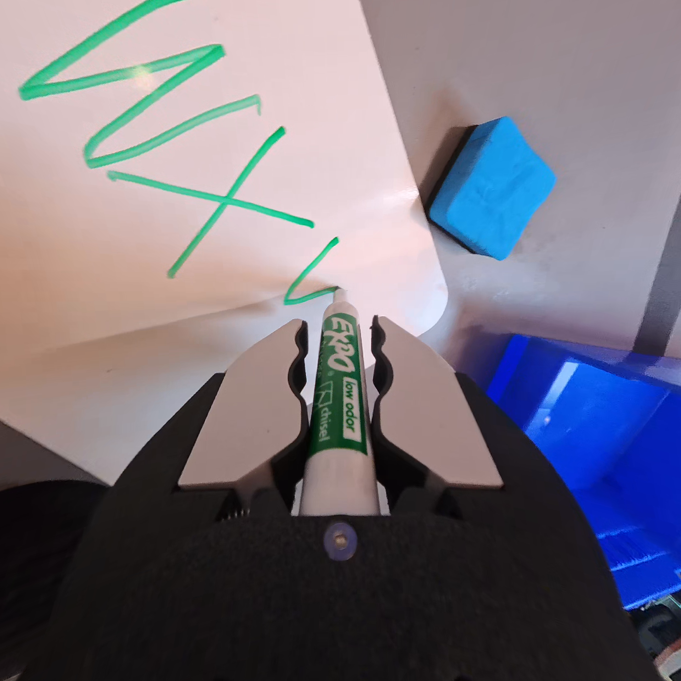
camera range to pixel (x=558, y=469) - 31.9 cm
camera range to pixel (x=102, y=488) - 16.7 cm
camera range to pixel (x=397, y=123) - 13.4 cm
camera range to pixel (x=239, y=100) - 11.3 cm
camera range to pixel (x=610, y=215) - 19.2 cm
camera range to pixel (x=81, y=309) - 12.8 cm
